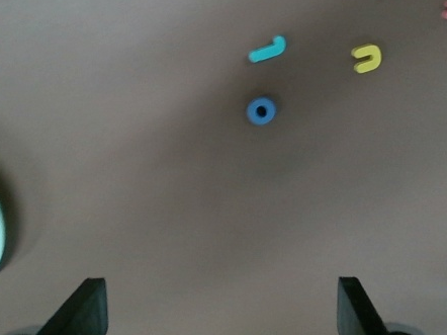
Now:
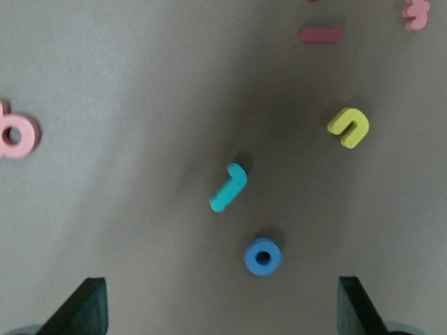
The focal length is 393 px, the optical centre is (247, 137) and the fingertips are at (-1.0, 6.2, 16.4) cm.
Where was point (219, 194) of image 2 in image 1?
[259, 50]
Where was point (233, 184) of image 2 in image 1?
[272, 49]
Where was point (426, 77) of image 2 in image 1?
[433, 56]
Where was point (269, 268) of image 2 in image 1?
[262, 120]
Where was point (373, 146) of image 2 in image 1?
[373, 80]
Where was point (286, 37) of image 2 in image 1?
out of view
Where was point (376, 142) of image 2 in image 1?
[377, 79]
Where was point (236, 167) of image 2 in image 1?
[280, 39]
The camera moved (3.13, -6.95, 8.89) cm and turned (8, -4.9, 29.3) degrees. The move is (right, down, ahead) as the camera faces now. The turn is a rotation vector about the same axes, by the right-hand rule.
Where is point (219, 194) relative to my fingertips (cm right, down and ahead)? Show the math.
Same point in image 1: (259, 50)
Lens distortion: small
Corrected for the turn = (259, 50) rotated by (-8, 4.9, -29.3) degrees = (261, 101)
Disparity in y = 101 - 194 = -93 px
Pixels from centre = 101 - 137 = -36 px
Depth = (focal length × move down - pixels from centre × move ahead) / disparity = (393 × (-6.95) - (-36) × 8.89) / (-93) = (-2731.35 - (-320.04)) / (-93) = -2411.31 / (-93) = 25.9 cm
Right of the camera = (x - centre x) × depth / focal length = (219 - 247) × 25.9 / 393 = -1.8 cm
Down from the camera = (y - centre y) × depth / focal length = (194 - 137) × 25.9 / 393 = 3.8 cm
Offset = (right, down, depth) - fingertips = (-1.8, 3.8, 25.9) - (-1.0, 6.2, 16.4) = (-0.8, -2.4, 9.5) cm
Between the fingers? no
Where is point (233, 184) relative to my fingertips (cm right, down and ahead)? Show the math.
Same point in image 1: (272, 49)
Lens distortion: small
Corrected for the turn = (272, 49) rotated by (-8, 4.9, -29.3) degrees = (272, 93)
Disparity in y = 93 - 184 = -91 px
Pixels from centre = 93 - 137 = -44 px
Depth = (focal length × move down - pixels from centre × move ahead) / disparity = (393 × (-6.95) - (-44) × 8.89) / (-91) = (-2731.35 - (-391.16)) / (-91) = -2340.19 / (-91) = 25.7 cm
Right of the camera = (x - centre x) × depth / focal length = (233 - 247) × 25.7 / 393 = -0.9 cm
Down from the camera = (y - centre y) × depth / focal length = (184 - 137) × 25.7 / 393 = 3.1 cm
Offset = (right, down, depth) - fingertips = (-0.9, 3.1, 25.7) - (-1.0, 6.2, 16.4) = (0.1, -3.1, 9.3) cm
Between the fingers? no
